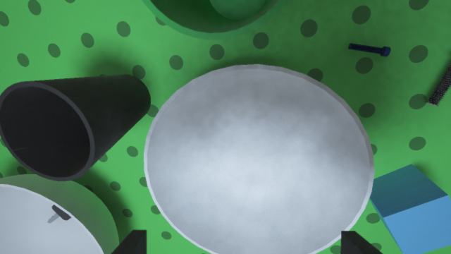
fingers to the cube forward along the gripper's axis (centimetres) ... 6.2
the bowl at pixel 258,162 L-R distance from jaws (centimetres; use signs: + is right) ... +2.5
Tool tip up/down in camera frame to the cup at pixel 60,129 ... up
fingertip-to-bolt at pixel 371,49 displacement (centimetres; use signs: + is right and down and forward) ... [+10.8, -12.6, +7.1]
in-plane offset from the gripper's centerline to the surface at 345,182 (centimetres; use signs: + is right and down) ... [+9.4, -1.5]
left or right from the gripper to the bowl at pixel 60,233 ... left
